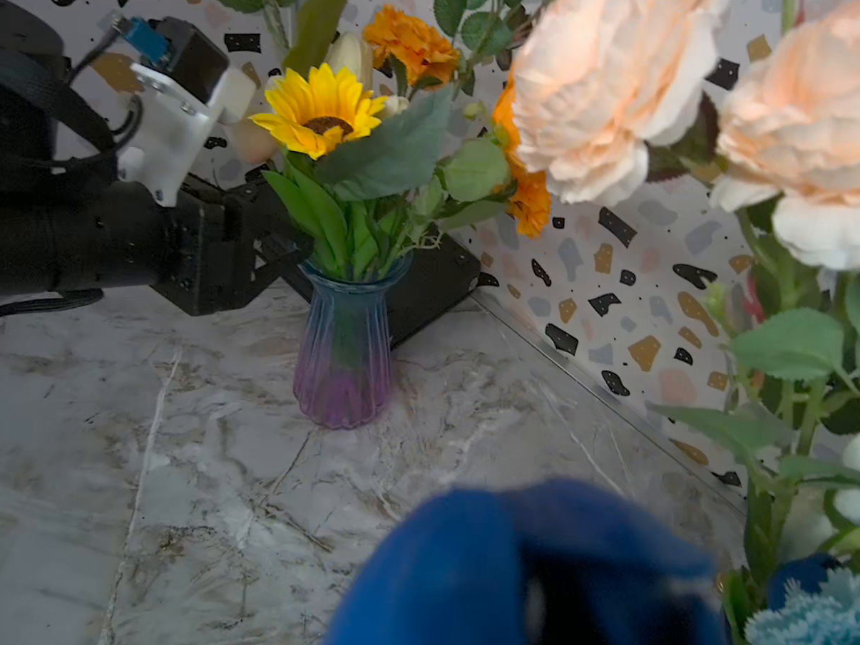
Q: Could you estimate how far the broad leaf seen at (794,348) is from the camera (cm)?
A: Estimated at 16.8 cm.
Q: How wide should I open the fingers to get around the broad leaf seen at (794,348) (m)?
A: Best guess: 0.025 m.
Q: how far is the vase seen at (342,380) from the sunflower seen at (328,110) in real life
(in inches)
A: Around 9.6 in, point to point.
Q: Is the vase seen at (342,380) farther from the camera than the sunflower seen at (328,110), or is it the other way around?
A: That would be the vase.
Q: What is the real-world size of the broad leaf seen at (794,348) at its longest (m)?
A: Best guess, 0.037 m.
